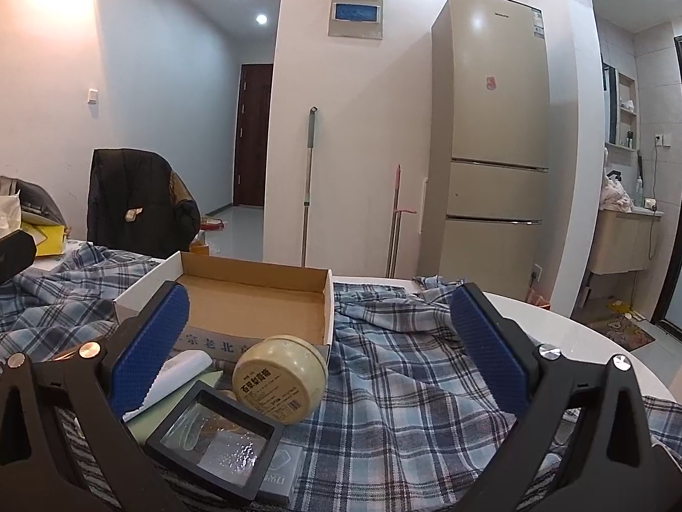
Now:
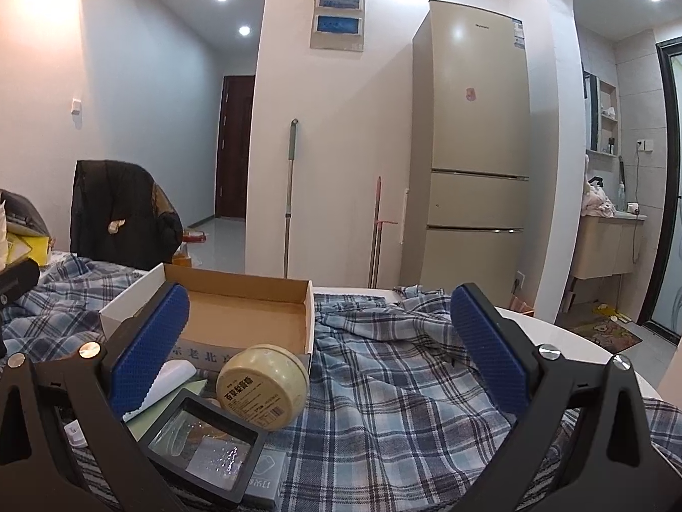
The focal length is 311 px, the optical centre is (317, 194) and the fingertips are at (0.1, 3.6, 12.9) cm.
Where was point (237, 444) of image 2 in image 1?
[252, 438]
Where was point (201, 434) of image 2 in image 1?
[215, 428]
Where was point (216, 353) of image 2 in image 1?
[233, 343]
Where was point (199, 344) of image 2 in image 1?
[215, 334]
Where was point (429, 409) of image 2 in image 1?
[448, 404]
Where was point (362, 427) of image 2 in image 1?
[381, 422]
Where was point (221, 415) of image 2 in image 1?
[236, 408]
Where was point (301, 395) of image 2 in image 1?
[319, 388]
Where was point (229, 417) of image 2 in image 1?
[245, 411]
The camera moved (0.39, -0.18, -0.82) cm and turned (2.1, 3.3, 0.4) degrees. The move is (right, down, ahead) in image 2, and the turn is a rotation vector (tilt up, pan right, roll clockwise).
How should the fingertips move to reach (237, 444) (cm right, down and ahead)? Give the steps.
Match in image 1: (252, 438)
Lens distortion: too large to triangulate
Estimated depth ≈ 16.6 cm
Right of the camera ≈ -5.8 cm
Down from the camera ≈ 18.2 cm
Offset = (right, down, depth) - fingertips = (-5.8, 18.2, 16.6) - (0.1, 3.6, 12.9) = (-5.9, 14.6, 3.7) cm
Between the fingers? no
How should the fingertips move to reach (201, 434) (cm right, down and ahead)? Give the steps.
Match in image 1: (215, 428)
Lens distortion: too large to triangulate
Estimated depth ≈ 16.8 cm
Right of the camera ≈ -8.7 cm
Down from the camera ≈ 18.0 cm
Offset = (right, down, depth) - fingertips = (-8.7, 18.0, 16.8) - (0.1, 3.6, 12.9) = (-8.8, 14.4, 3.9) cm
Between the fingers? no
